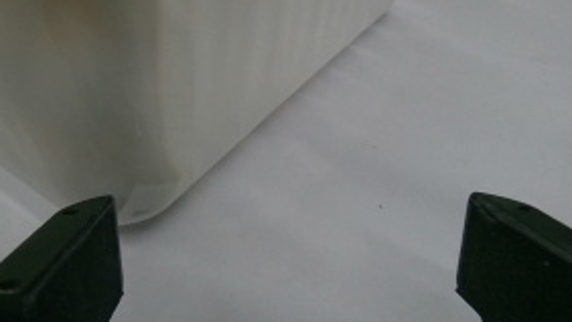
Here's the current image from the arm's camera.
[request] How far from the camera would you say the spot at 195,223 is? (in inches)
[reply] Approximately 5.6 in.
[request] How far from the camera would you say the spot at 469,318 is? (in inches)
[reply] Approximately 5.2 in.
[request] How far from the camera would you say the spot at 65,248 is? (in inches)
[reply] Approximately 2.7 in.
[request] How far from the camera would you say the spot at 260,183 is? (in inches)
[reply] Approximately 6.2 in.
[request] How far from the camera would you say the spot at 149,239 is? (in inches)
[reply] Approximately 5.3 in.
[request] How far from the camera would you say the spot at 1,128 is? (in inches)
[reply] Approximately 4.5 in.
